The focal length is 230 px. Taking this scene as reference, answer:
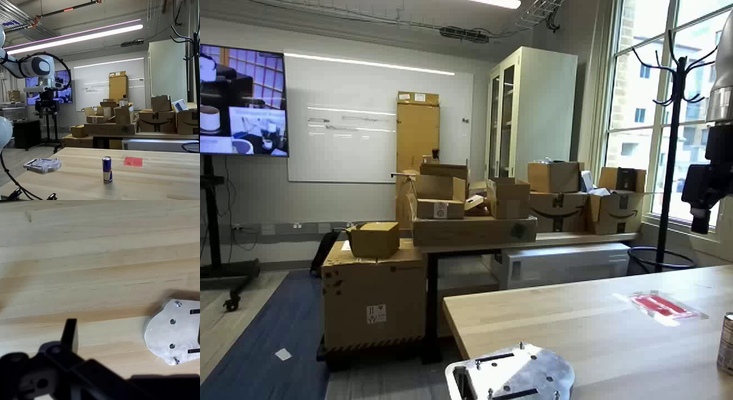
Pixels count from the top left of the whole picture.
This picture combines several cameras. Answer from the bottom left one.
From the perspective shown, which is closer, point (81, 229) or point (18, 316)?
point (81, 229)

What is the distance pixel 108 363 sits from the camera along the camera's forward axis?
617mm

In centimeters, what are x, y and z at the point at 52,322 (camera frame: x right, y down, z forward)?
(-11.9, 5.6, 56.7)

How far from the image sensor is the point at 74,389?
0.095 metres

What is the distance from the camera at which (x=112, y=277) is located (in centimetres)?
54.1

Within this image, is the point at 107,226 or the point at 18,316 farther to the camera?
the point at 18,316

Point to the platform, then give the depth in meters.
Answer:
(193, 330), 0.580 meters

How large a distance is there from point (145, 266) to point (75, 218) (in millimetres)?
195

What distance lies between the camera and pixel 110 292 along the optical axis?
1.813 feet

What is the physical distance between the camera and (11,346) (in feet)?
1.901

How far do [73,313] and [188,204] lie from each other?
0.363 m

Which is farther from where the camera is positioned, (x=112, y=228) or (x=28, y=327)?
(x=28, y=327)

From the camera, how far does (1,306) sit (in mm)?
543

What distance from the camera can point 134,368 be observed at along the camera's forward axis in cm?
62.8

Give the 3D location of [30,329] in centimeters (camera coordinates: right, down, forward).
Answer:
(-17.5, 7.5, 56.9)

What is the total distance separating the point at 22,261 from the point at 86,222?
170 millimetres

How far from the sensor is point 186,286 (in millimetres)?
562

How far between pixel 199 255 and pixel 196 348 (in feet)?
0.784
